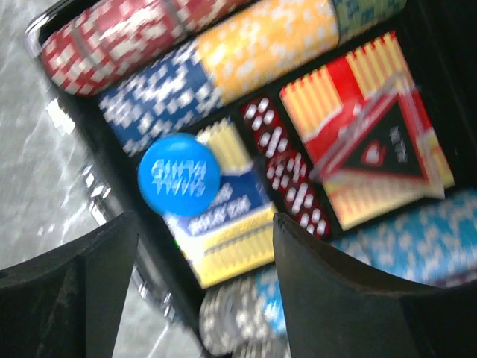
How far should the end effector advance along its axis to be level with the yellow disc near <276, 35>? 3.0 inches
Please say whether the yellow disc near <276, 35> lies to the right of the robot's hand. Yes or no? yes
